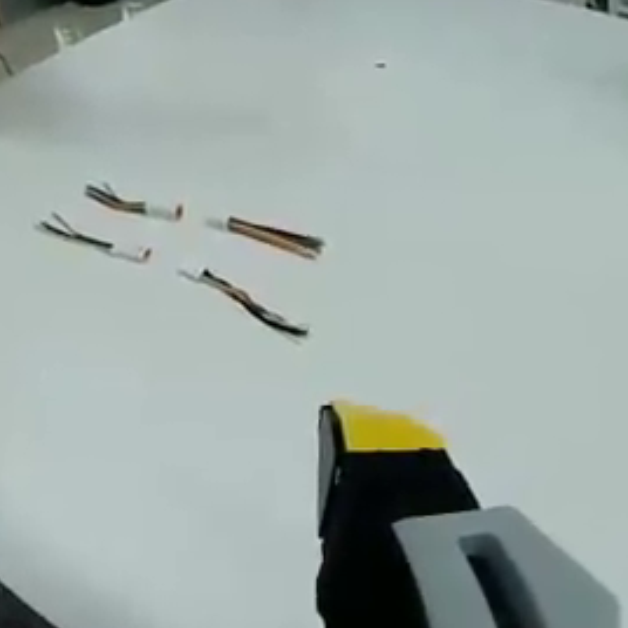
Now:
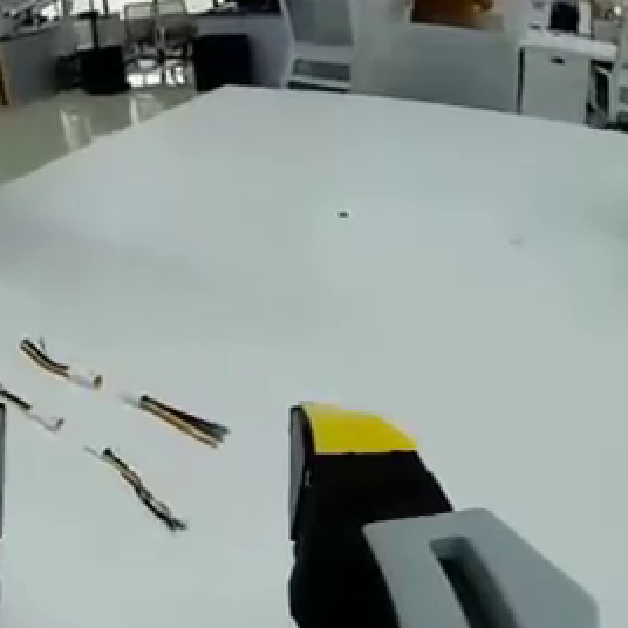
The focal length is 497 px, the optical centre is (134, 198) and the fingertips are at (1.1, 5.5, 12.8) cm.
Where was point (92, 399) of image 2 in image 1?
[176, 229]
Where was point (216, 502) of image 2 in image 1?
[333, 308]
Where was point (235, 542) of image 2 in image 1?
[357, 343]
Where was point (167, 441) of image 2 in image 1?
[266, 257]
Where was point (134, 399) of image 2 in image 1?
[221, 222]
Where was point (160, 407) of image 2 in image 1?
[250, 227]
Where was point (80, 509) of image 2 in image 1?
[183, 330]
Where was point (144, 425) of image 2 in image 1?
[237, 245]
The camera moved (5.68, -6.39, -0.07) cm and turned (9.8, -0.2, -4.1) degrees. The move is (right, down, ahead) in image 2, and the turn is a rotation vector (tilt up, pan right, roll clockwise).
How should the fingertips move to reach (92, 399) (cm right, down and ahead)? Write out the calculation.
In image 1: (176, 229)
Lens distortion: too large to triangulate
Estimated depth ≈ 34.2 cm
Right of the camera ≈ -3.0 cm
Down from the camera ≈ 14.7 cm
From the fingertips = (right, down, depth) - fingertips = (-3.0, 14.7, 34.2) - (1.1, 5.5, 12.8) = (-4.1, 9.2, 21.4) cm
Is that point where the fingertips would close? no
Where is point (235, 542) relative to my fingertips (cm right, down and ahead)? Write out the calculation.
In image 1: (357, 343)
Lens distortion: large, but it has little effect on this depth
Corrected for the turn = (357, 343) rotated by (-9.8, 0.2, 4.1) degrees = (360, 459)
Disparity in x = 360 - 235 = 125 px
Pixels from centre = 360 - 134 = 226 px
Depth = (focal length * move right - pixels from centre * move ahead) / disparity = (497 * 5.68 - 226 * (-0.07)) / 125 = (2822.96 - (-15.82)) / 125 = 2838.78 / 125 = 22.7 cm
Right of the camera ≈ 5.7 cm
Down from the camera ≈ 19.4 cm
From the fingertips = (right, down, depth) - fingertips = (5.7, 19.4, 22.7) - (1.1, 5.5, 12.8) = (4.6, 13.9, 9.9) cm
Is that point where the fingertips would close? no
